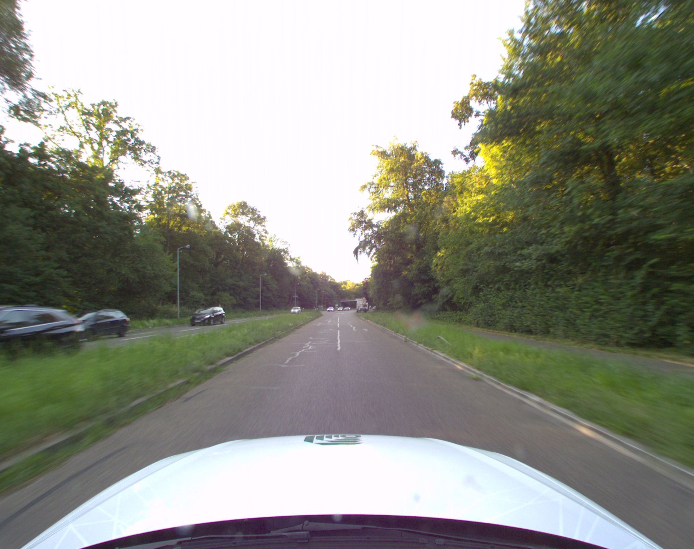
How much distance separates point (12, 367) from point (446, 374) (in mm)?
7947

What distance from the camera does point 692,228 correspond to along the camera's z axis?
7971 mm

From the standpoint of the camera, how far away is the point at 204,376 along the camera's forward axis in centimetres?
722

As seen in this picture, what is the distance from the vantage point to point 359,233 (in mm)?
44149

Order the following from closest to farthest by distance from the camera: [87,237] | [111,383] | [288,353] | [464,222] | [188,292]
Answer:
[111,383] → [288,353] → [464,222] → [87,237] → [188,292]

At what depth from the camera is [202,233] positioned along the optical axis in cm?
4970

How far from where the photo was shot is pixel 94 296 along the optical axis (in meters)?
26.3

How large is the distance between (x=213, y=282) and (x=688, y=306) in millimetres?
56103

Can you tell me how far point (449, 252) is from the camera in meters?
26.4

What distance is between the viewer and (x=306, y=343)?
1395 cm

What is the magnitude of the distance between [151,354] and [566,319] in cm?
1322

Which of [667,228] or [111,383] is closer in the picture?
[111,383]

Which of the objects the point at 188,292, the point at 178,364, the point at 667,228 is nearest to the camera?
the point at 178,364

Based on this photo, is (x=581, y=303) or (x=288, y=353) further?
(x=581, y=303)

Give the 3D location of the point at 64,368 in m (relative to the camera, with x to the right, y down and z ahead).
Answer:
(-4.12, 1.34, 4.74)

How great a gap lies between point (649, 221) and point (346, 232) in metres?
35.1

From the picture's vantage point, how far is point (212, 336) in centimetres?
1226

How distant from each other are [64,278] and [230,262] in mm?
39471

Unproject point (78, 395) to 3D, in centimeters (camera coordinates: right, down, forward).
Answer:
(-376, 166, 454)

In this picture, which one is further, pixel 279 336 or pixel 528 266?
pixel 279 336

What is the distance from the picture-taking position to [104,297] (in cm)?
2689

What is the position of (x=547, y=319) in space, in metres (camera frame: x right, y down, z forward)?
(7.94, 1.83, 14.31)

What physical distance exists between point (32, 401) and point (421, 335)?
482 inches
